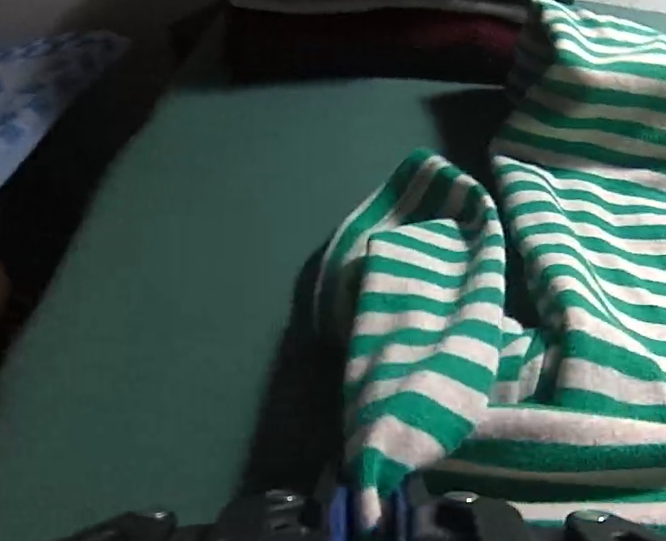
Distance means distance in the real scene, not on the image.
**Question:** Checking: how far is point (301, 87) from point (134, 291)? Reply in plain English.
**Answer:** The Euclidean distance from point (301, 87) to point (134, 291) measures 20.2 centimeters.

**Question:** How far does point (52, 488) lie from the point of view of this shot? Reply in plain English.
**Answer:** From the viewpoint of this photo, point (52, 488) is 20.5 centimeters away.

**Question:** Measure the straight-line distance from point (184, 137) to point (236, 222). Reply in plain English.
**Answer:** The 3D distance between point (184, 137) and point (236, 222) comes to 9.9 centimeters.

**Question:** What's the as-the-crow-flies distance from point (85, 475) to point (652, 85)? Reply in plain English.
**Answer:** A string stretched from point (85, 475) to point (652, 85) would measure 33.5 centimeters.

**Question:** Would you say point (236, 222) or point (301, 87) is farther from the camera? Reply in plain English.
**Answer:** Given point (236, 222) and point (301, 87), the farther one from the lens is point (301, 87).

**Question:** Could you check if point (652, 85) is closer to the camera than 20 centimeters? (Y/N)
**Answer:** N

